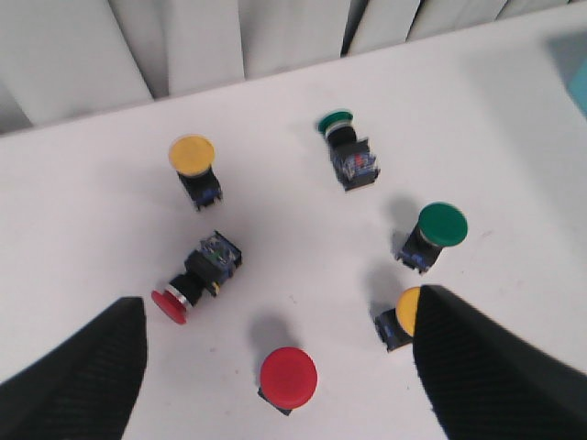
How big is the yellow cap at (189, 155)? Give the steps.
Actual size ≈ 3.7 cm
Opposite edges: (169, 155), (214, 155)
Size in pixels = 214 - 169 = 45 px
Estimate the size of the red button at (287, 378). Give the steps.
Actual size ≈ 3.8 cm
Opposite edges: (262, 391), (314, 365)
Size in pixels = √((314 - 262)² + (391 - 365)²) = 58 px
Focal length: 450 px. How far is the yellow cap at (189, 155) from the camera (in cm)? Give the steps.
Distance from the camera = focal length · actual size / size in pixels = 450 · 3.7 / 45 = 37.0 cm
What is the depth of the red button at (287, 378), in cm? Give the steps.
Distance from the camera = focal length · actual size / size in pixels = 450 · 3.8 / 58 = 29.5 cm
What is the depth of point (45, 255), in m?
0.415
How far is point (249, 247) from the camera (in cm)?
42.5
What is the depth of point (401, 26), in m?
0.518
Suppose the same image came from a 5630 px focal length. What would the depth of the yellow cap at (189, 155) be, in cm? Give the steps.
Distance from the camera = focal length · actual size / size in pixels = 5630 · 3.7 / 45 = 462.9 cm
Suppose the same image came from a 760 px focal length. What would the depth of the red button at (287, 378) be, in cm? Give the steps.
Distance from the camera = focal length · actual size / size in pixels = 760 · 3.8 / 58 = 49.8 cm
